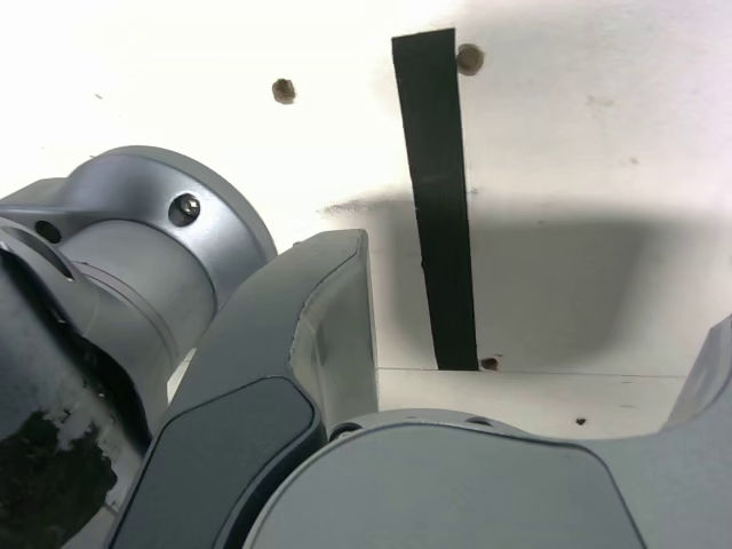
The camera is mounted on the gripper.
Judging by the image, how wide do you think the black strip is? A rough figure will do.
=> 2 centimeters
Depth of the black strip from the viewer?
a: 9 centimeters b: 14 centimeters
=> b: 14 centimeters
